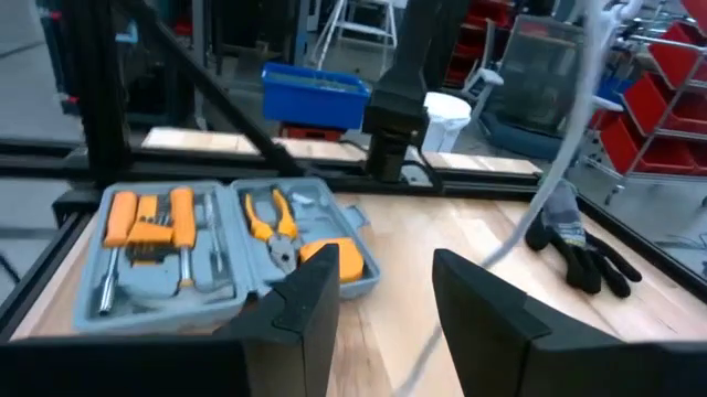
Calculate the end-effector-frame translation, excluding approach, that aligns the gripper with the tool case near [158, 307].
163 mm left and 118 mm down
Still short of the tool case near [158, 307] after the jaws advance 300 mm straight ahead? Yes or no?
no
